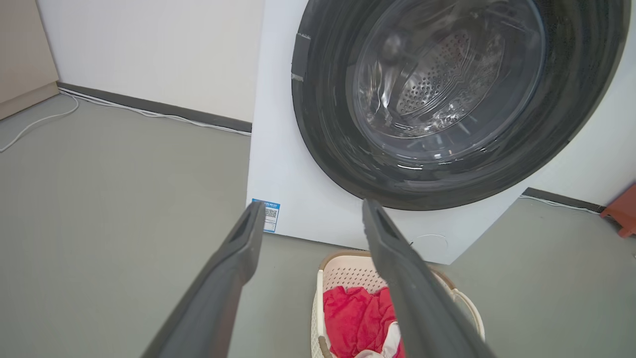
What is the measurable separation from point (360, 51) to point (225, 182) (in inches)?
23.09

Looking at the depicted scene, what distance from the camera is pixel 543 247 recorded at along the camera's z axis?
2.861ft

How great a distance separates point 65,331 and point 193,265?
0.233 meters

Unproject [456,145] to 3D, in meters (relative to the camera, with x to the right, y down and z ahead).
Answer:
(0.271, -0.050, 0.468)

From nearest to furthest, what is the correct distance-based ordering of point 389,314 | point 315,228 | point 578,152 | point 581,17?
point 581,17 → point 389,314 → point 315,228 → point 578,152

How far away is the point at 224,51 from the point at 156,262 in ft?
2.408

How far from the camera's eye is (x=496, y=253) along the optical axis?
0.793m

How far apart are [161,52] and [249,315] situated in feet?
3.125

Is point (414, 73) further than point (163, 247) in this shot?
No

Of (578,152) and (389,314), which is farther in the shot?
(578,152)

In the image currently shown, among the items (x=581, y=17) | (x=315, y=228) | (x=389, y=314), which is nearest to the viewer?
(x=581, y=17)

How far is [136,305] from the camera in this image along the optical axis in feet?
1.531

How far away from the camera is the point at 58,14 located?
0.804 meters

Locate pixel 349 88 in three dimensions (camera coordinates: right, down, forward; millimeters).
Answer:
(56, -141, 414)

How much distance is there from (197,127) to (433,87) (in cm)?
91.3

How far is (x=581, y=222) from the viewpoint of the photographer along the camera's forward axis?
1.069 m

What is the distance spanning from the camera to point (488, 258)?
2.510 ft

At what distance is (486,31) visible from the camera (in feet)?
1.216

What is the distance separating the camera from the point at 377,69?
1.370 ft

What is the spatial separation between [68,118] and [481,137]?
4.259 feet

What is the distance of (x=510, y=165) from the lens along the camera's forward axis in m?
0.443

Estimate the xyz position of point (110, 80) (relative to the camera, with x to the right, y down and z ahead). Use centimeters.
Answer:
(-83.9, -37.2, 96.4)

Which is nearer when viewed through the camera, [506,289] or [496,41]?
[496,41]
